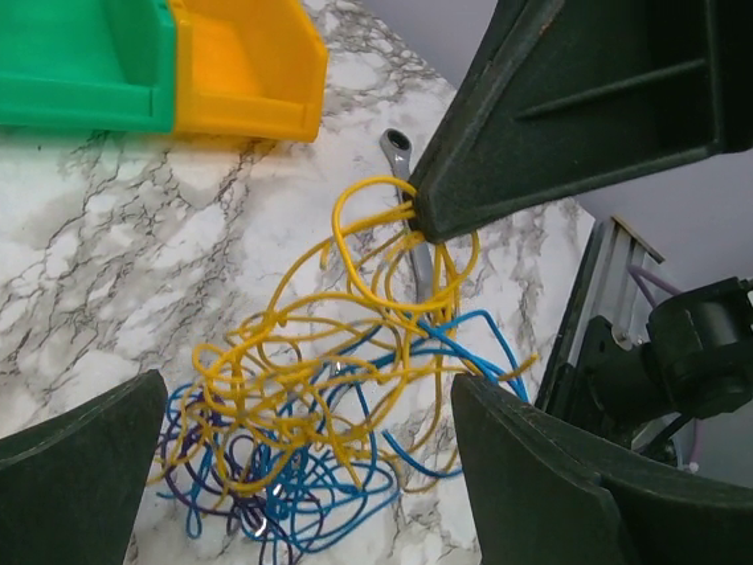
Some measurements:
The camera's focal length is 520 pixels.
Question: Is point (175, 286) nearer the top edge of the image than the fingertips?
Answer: Yes.

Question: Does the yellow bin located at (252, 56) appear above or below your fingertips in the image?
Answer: Above.

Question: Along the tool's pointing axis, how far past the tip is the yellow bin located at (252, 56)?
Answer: Around 0.404 m.

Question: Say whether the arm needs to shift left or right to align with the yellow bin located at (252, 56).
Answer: Left.

